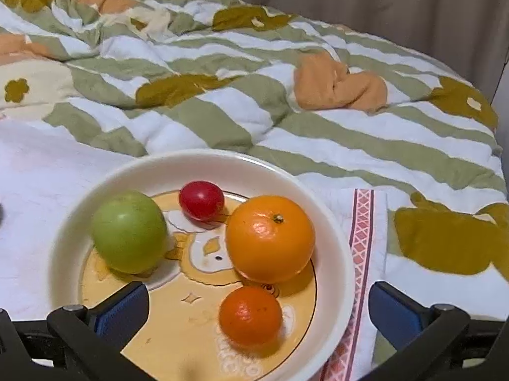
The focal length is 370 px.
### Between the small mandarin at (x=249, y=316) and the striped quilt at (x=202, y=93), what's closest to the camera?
the small mandarin

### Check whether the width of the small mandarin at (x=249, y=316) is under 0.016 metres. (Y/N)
N

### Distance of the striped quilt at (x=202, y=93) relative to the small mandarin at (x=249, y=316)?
56.3 centimetres

